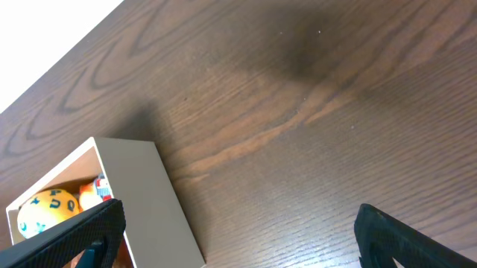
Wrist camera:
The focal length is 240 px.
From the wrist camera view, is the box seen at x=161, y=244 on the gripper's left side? Yes
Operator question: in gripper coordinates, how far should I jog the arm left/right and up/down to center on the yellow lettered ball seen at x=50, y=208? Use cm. It's 23 cm left and 14 cm down in the gripper's frame.
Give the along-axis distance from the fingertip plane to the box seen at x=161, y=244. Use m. About 0.12 m, forward only.
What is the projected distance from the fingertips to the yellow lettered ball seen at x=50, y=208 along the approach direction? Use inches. About 6 in.
